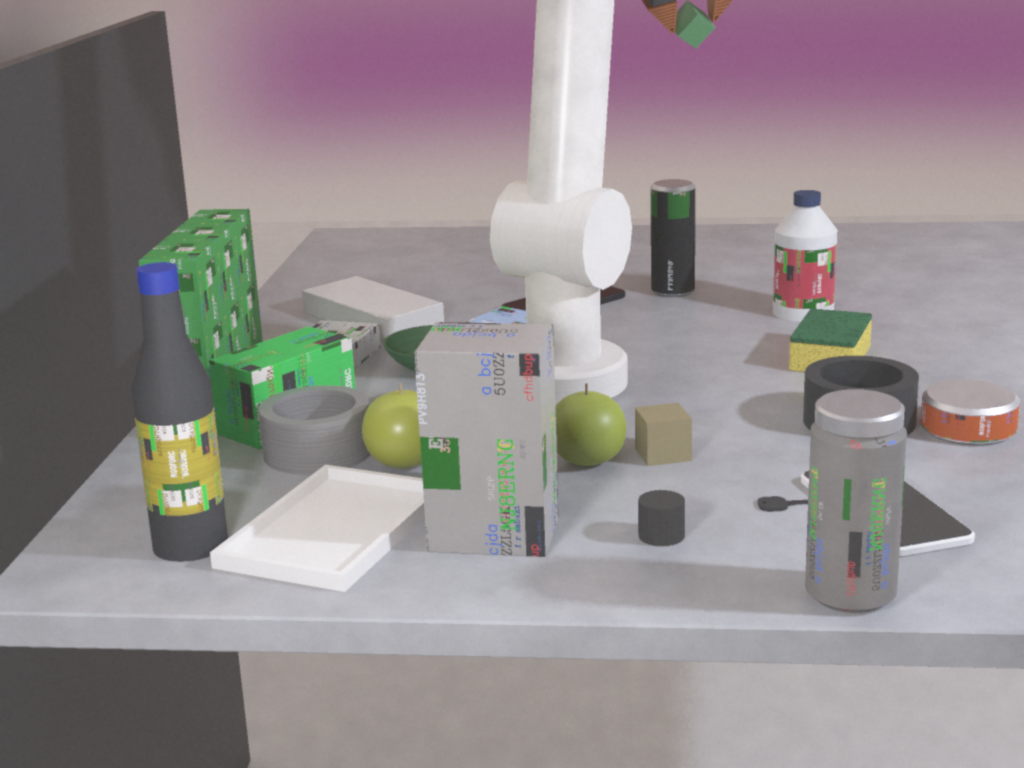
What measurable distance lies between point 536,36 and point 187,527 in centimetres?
57.2

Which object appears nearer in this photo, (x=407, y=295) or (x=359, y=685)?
(x=407, y=295)

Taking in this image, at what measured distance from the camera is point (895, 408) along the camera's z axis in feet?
3.322

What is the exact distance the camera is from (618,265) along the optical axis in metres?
1.446

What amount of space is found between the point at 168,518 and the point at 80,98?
2.682 ft

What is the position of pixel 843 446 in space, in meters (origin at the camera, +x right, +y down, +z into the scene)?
(0.225, 0.042, 1.004)

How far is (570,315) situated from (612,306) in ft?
1.050

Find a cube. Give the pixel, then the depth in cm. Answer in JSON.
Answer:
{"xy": [692, 24], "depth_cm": 159.0}

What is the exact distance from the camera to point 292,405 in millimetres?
1376

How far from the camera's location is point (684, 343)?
1615 millimetres

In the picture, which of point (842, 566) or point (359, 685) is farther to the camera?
point (359, 685)

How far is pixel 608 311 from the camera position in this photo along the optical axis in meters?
1.733

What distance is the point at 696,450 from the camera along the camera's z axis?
4.382ft

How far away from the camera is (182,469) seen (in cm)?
113.7

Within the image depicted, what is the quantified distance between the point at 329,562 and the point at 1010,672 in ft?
6.231

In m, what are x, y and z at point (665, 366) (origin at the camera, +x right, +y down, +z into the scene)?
(0.160, -0.018, 1.548)

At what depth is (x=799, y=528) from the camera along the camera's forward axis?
3.871 feet

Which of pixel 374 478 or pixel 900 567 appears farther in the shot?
pixel 374 478
